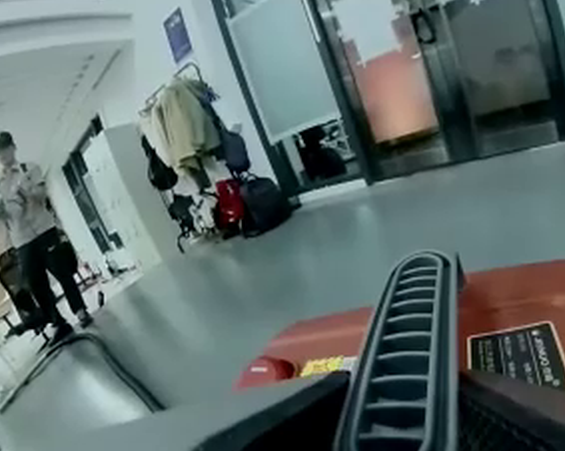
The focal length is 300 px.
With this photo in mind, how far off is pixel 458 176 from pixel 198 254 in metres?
2.31

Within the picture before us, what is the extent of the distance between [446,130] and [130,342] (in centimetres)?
247.0

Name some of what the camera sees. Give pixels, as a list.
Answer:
- handle (396, 394)

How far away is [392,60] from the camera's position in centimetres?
200.6

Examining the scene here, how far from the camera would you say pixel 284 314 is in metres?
1.13

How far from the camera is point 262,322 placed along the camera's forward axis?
3.764ft

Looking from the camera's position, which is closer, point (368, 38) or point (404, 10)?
point (404, 10)

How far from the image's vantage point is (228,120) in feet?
8.11

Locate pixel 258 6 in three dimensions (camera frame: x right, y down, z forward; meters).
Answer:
(-0.341, -1.979, 2.504)

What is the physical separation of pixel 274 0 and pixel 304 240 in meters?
2.14

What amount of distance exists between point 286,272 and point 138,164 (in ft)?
9.49

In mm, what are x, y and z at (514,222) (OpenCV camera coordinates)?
(873, -12, 916)

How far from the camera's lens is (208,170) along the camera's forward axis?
3.16 meters

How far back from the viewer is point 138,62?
10.674ft

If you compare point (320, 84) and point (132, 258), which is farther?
point (132, 258)

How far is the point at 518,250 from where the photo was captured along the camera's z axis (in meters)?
0.76

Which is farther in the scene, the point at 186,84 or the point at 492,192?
the point at 186,84

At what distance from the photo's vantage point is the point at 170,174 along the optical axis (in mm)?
3349
